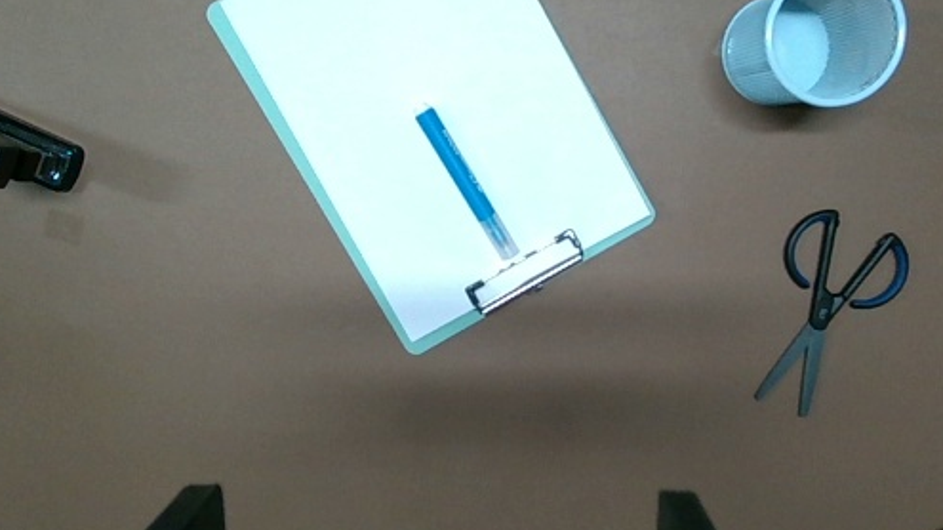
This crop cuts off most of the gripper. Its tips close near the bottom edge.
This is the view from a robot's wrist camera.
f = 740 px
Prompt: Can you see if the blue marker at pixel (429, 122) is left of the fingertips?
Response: Yep

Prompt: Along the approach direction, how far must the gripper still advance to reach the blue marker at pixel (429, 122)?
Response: ~16.0 inches

